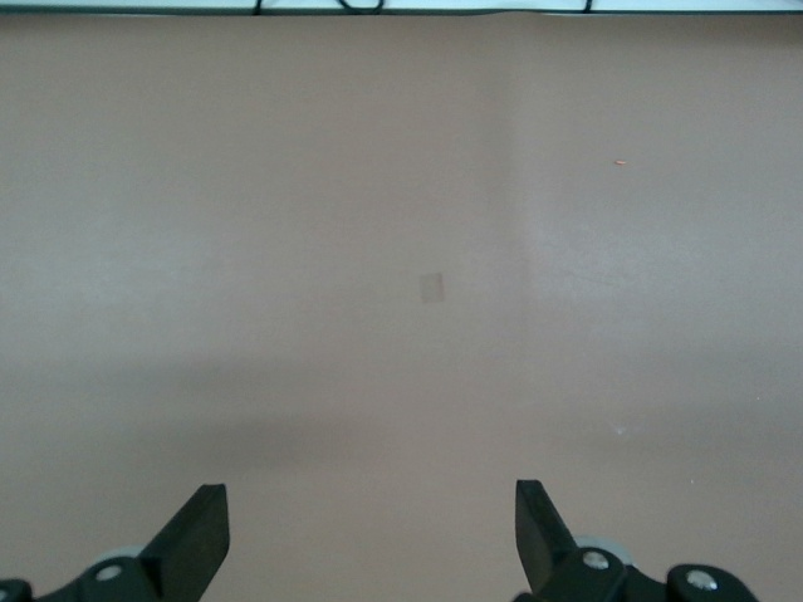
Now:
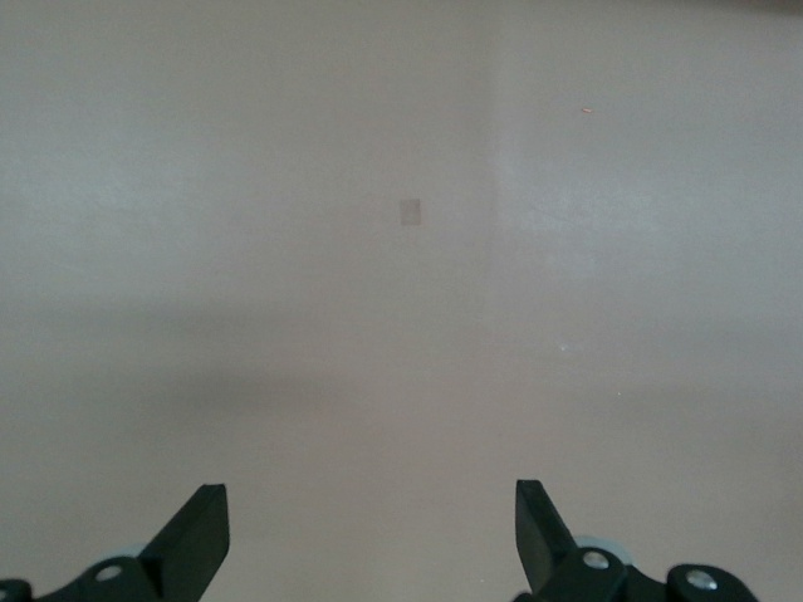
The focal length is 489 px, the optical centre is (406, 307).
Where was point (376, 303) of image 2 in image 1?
[399, 393]
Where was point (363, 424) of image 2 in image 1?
[393, 535]
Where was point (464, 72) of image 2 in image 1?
[481, 131]
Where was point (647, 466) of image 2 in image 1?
[736, 568]
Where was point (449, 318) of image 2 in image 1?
[484, 405]
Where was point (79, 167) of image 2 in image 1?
[63, 262]
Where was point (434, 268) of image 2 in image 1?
[463, 348]
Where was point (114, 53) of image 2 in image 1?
[101, 139]
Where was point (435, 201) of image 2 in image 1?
[459, 273]
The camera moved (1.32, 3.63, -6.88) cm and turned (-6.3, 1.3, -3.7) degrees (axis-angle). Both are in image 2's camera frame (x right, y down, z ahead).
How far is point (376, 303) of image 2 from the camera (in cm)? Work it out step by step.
Match in image 1: (399, 393)
Lens distortion: small
With the camera's turn undone = (399, 393) rotated by (6.3, -1.3, 3.7) degrees = (384, 338)
Disparity in y = 338 - 303 = 35 px
Pixels from centre = 338 - 307 = 31 px
Depth = (focal length * move down - pixels from centre * move ahead) / disparity = (489 * 3.63 - 31 * (-6.88)) / 35 = (1775.07 - (-213.28)) / 35 = 1988.35 / 35 = 56.8 cm
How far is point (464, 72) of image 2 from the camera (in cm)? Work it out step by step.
Match in image 1: (481, 131)
Lens distortion: small
With the camera's turn undone = (481, 131) rotated by (6.3, -1.3, 3.7) degrees = (486, 74)
Disparity in x = 486 - 464 = 22 px
Pixels from centre = 486 - 406 = 80 px
Depth = (focal length * move right - pixels from centre * move ahead) / disparity = (489 * 1.32 - 80 * (-6.88)) / 22 = (645.48 - (-550.4)) / 22 = 1195.88 / 22 = 54.4 cm
